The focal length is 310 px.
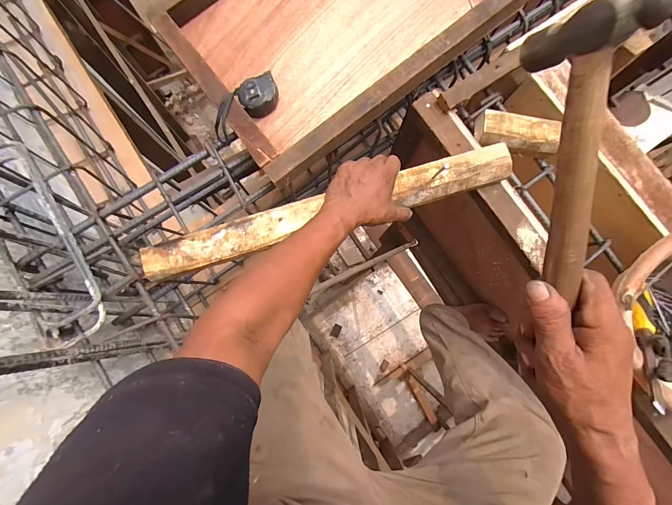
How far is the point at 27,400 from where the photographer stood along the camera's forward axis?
0.43 meters

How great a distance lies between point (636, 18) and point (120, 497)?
0.35 metres

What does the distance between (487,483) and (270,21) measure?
846 millimetres

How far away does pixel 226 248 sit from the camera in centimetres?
48.1

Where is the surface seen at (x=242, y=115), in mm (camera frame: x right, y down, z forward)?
(-151, -221, 494)

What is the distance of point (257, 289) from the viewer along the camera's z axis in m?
0.29

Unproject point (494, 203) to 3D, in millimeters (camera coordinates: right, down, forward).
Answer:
(262, -80, 506)

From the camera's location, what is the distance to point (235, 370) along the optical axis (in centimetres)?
22.4

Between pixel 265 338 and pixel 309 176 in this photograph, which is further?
pixel 309 176

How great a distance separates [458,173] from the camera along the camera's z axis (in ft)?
1.56

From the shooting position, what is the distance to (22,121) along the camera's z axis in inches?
31.00

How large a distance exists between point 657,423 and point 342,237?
1.837ft

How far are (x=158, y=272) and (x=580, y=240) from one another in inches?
20.77

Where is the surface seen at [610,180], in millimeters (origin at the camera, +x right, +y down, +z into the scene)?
(473, -124, 528)

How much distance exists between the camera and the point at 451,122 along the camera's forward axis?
52.0cm

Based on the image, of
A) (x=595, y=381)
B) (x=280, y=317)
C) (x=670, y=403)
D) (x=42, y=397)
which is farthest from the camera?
(x=42, y=397)

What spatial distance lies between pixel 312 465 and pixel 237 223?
0.36m

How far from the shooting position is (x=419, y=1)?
54.0cm

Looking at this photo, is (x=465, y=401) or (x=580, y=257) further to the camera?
(x=465, y=401)

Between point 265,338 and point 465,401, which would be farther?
point 465,401

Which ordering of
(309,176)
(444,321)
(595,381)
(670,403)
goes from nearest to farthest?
(595,381), (670,403), (444,321), (309,176)

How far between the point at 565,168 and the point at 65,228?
669mm

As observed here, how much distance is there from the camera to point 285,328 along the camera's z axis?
315 millimetres
